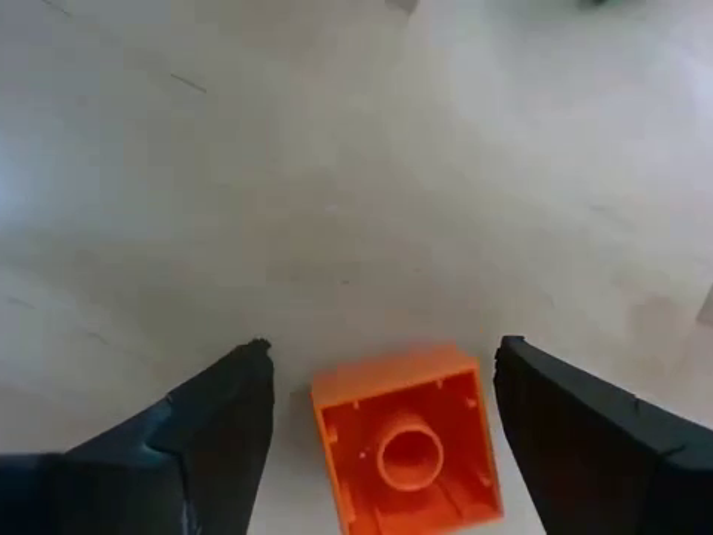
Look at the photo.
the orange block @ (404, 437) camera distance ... 9.5 cm.
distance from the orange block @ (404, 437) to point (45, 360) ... 7.7 cm.
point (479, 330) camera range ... 11.3 cm.
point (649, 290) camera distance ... 11.9 cm.
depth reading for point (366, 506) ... 9.4 cm.
